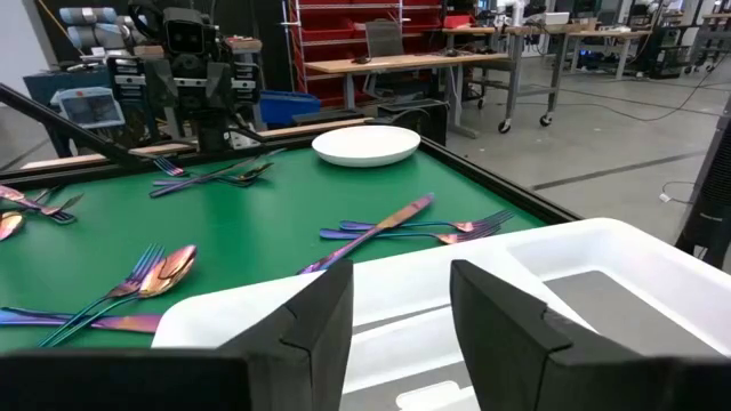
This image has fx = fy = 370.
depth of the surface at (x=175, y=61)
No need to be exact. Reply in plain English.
The surface at (x=175, y=61) lies at roughly 19 inches from the camera.
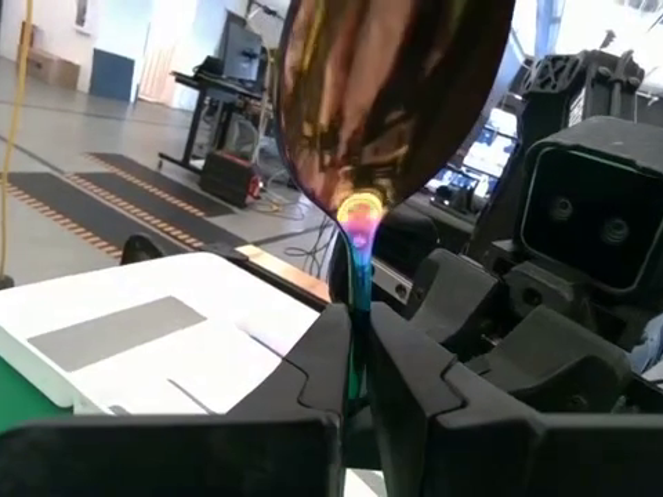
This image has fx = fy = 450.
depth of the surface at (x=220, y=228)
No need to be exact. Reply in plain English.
The surface at (x=220, y=228) lies at roughly 142 inches from the camera.
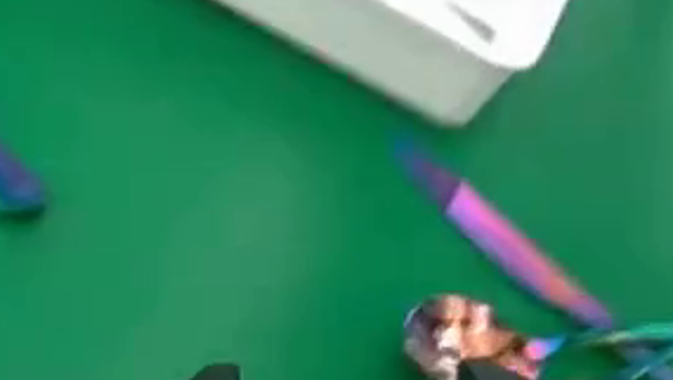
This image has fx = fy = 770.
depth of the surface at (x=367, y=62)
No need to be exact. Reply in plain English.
The surface at (x=367, y=62) lies at roughly 14 inches from the camera.
